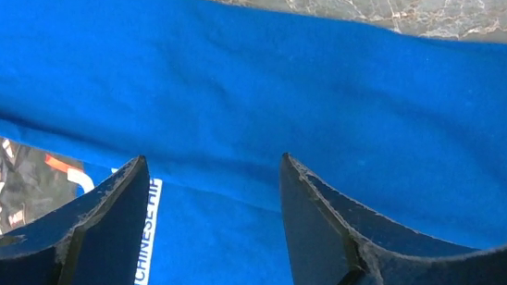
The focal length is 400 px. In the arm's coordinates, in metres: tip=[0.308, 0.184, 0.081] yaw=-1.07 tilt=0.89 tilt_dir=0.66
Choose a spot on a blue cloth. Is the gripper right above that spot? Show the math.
Blue cloth: at (454, 130)
Where the gripper would land: (240, 149)
Error right in the picture ≈ 0.107 m
Error up in the picture ≈ 0.011 m
Picture right, in the arm's axes = (cos(yaw), sin(yaw)) = (cos(-1.07), sin(-1.07)) = (0.480, -0.877)
Picture up, in the arm's axes = (-sin(yaw), cos(yaw)) = (0.877, 0.480)
Move = error right * picture right + error up * picture up = 0.107 * (0.480, -0.877) + 0.011 * (0.877, 0.480) = (0.061, -0.089) m
Target = tip + move = (0.308, 0.184) + (0.061, -0.089) = (0.369, 0.095) m
Length of the move = sqrt(0.061^2 + (-0.089)^2) = 0.108 m
Lined up (within 0.02 m)? 0.108 >= 0.02, so no
